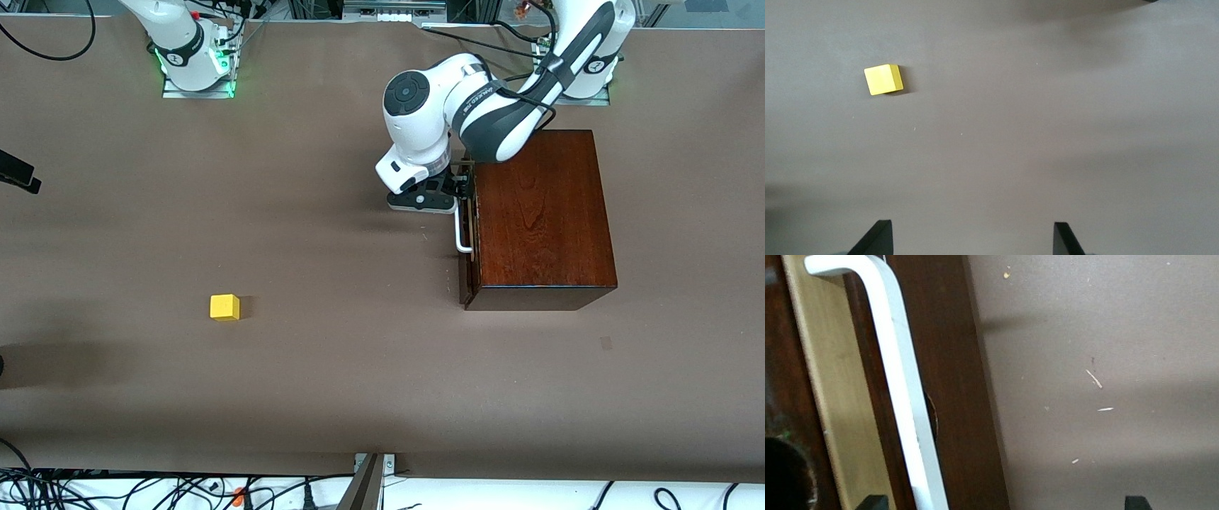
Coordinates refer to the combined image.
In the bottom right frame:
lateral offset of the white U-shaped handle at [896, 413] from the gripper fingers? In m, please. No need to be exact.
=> The lateral offset of the white U-shaped handle at [896, 413] from the gripper fingertips is 0.04 m to the left.
